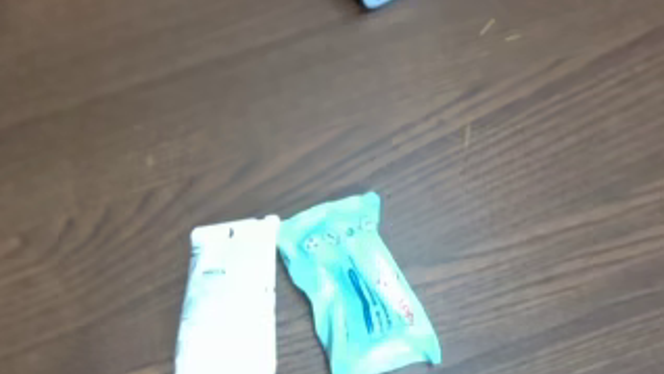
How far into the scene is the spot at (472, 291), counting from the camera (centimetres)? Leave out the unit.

48

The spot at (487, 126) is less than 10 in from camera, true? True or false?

false

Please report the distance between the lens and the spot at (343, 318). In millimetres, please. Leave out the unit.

452

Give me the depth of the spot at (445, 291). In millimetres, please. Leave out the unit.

483

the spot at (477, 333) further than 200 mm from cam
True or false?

true

